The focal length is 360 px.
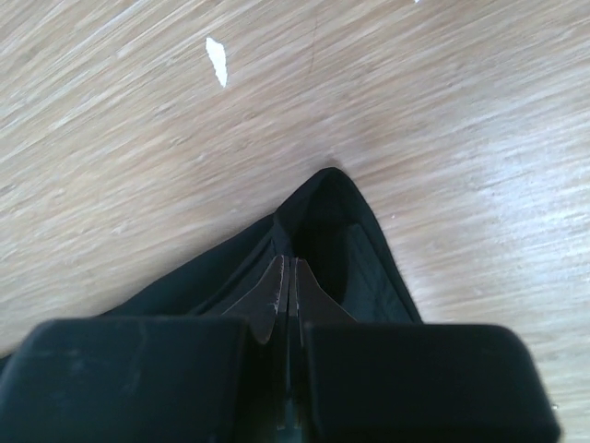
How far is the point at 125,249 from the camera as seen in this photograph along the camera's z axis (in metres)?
0.281

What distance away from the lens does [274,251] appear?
24.2cm

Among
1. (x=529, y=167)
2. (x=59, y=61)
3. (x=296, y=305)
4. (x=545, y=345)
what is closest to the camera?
(x=296, y=305)

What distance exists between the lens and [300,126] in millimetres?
217

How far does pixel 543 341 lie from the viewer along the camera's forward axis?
0.208 m

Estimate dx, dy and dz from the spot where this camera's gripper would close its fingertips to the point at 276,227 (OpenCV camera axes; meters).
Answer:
(-0.010, -0.014, 0.087)

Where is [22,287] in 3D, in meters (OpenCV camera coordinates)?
(-0.253, 0.061, 0.330)

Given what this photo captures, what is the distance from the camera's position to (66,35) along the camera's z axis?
0.248 m

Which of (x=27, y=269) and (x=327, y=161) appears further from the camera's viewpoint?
(x=27, y=269)

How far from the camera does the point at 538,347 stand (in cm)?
20.9

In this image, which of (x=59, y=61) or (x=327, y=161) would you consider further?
(x=59, y=61)

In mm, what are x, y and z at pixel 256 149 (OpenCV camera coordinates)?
(-25, -45, 228)

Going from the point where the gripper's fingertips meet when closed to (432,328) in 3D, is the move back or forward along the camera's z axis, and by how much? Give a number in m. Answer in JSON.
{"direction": "back", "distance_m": 0.115}

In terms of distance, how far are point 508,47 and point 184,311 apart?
0.872 ft

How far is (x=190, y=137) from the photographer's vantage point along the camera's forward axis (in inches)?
9.45

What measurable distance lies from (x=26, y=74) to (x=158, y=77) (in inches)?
4.55

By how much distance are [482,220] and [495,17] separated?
4.03 inches

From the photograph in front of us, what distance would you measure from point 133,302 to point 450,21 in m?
0.291

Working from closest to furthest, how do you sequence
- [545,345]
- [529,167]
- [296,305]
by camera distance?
[296,305] → [529,167] → [545,345]

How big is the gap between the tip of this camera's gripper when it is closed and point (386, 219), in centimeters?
9.0

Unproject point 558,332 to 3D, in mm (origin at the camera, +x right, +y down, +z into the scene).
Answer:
(150, 64, 204)

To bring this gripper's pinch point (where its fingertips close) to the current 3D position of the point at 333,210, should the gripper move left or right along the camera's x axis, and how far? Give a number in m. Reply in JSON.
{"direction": "right", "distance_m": 0.026}

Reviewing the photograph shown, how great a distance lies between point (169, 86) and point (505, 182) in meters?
0.211

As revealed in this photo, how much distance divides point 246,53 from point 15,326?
344mm

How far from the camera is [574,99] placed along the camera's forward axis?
0.572 feet

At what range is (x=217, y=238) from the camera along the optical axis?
25.4 centimetres
